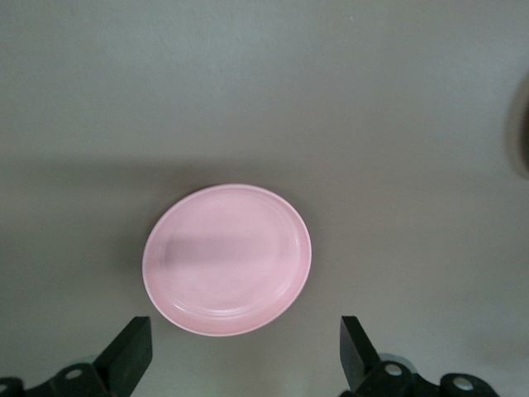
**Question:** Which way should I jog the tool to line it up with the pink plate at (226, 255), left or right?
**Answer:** left

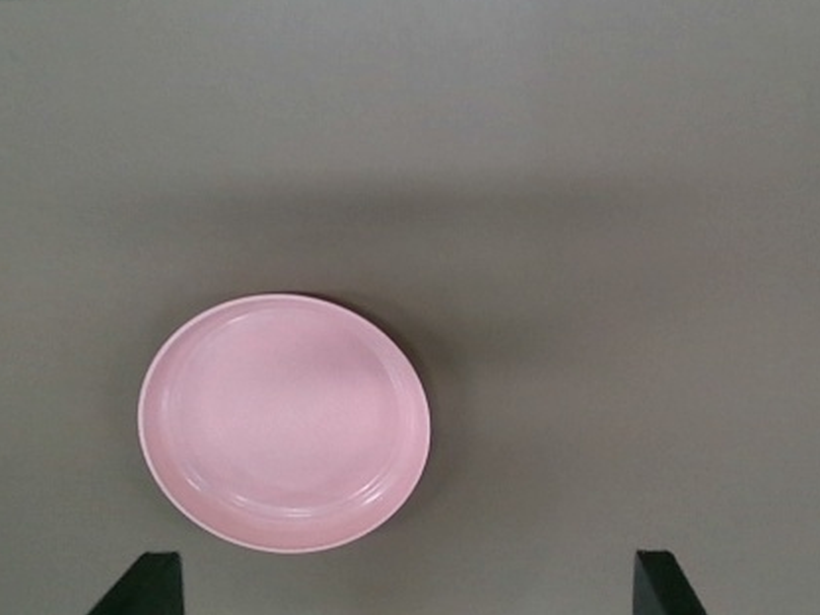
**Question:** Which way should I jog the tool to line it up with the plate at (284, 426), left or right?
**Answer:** left

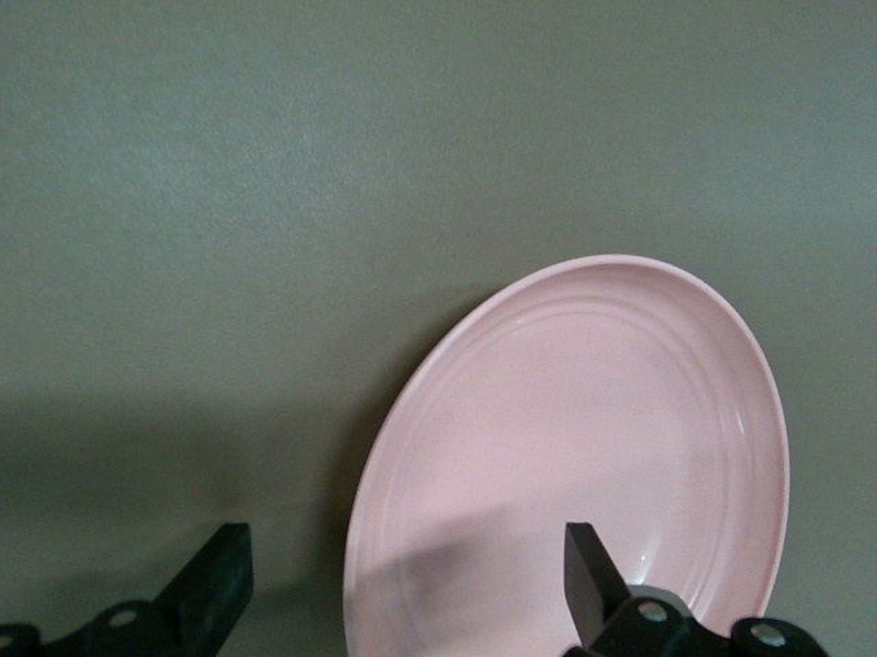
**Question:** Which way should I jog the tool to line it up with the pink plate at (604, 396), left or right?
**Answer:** right

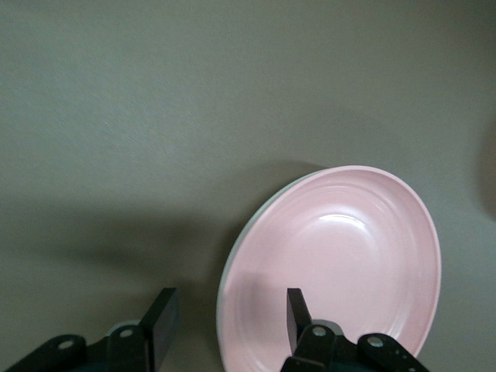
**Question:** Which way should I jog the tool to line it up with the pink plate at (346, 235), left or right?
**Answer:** right

